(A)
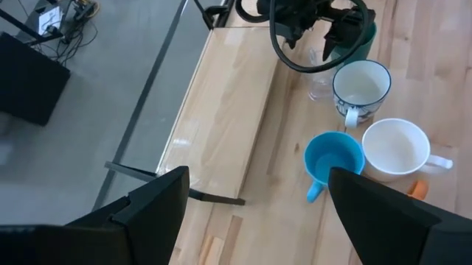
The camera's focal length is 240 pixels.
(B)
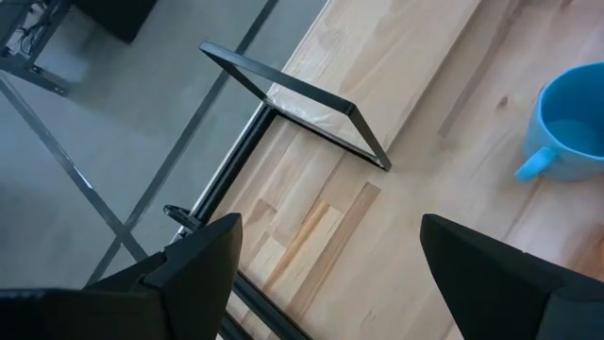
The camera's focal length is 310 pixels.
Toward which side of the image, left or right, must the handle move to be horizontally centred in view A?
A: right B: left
B
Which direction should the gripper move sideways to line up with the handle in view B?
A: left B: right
B
